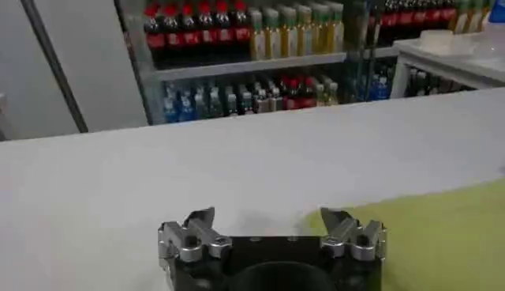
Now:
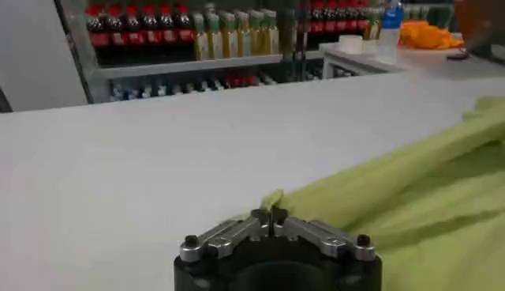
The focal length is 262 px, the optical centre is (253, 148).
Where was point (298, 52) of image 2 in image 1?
[366, 50]
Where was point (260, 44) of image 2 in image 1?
[322, 41]
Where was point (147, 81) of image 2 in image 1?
[200, 80]
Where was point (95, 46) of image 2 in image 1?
[151, 47]
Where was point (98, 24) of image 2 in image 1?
[154, 25]
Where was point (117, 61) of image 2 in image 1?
[171, 62]
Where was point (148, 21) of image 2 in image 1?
[204, 20]
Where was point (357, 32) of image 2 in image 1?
[442, 24]
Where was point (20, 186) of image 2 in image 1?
[70, 254]
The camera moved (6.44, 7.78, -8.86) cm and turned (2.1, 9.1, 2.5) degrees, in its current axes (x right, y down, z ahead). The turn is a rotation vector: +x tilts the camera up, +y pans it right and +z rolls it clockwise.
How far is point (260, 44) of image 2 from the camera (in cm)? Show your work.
Match in image 1: (322, 41)
Lens distortion: small
With the camera's turn undone = (322, 41) rotated by (-2.1, -9.1, -2.5) degrees = (274, 53)
Parallax in x = 274 - 260 = 14 px
Pixels from centre = 274 - 253 = 21 px
Depth = (focal length * move right - pixels from centre * move ahead) / parallax = (262 * 6.44 - 21 * (-8.86)) / 14 = (1687.28 - (-186.06)) / 14 = 1873.34 / 14 = 133.8 cm
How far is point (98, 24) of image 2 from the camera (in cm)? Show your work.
Match in image 1: (154, 25)
Lens distortion: small
With the camera's turn undone = (154, 25) rotated by (-2.1, -9.1, -2.5) degrees = (100, 33)
Parallax in y = 33 - 24 = 9 px, too small to triangulate
Depth by eye: about 108.7 cm
